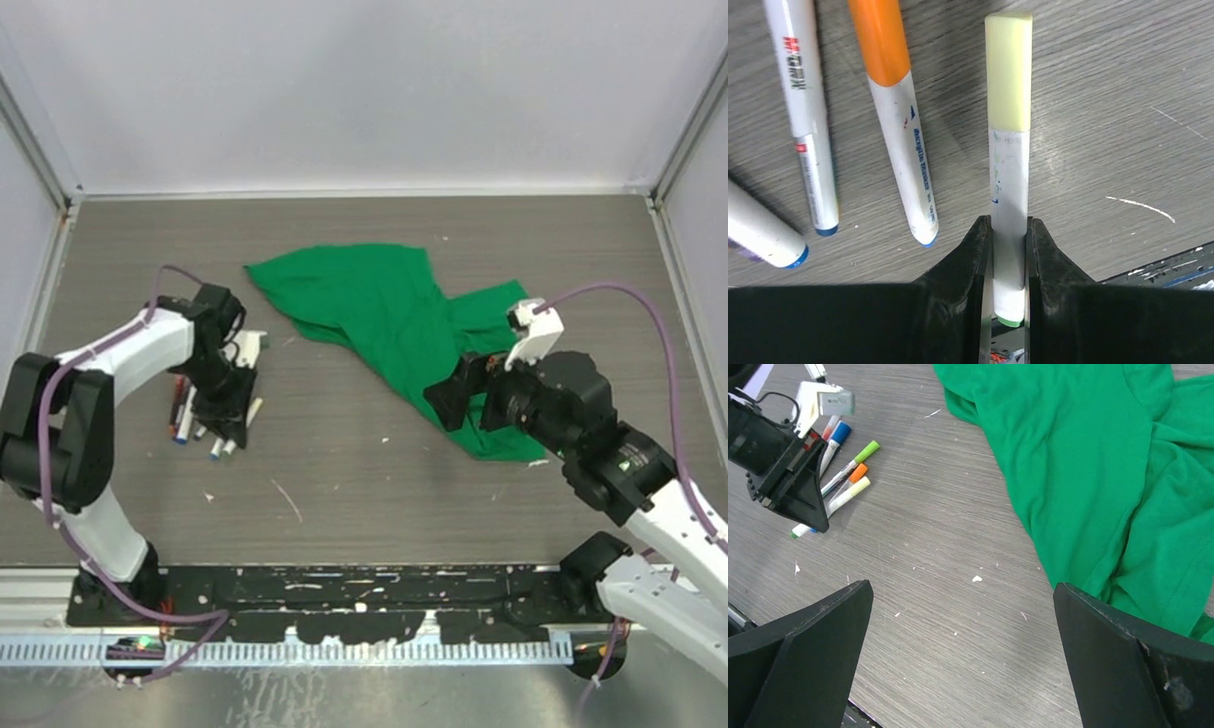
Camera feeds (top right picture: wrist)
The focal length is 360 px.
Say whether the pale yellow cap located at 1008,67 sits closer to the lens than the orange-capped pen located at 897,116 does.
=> yes
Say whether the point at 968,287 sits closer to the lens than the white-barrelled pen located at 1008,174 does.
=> yes
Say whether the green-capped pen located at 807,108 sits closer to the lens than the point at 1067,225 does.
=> yes
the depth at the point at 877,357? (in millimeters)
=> 32 millimeters
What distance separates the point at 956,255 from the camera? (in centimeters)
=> 9.9 centimeters
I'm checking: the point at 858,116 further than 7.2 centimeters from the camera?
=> yes
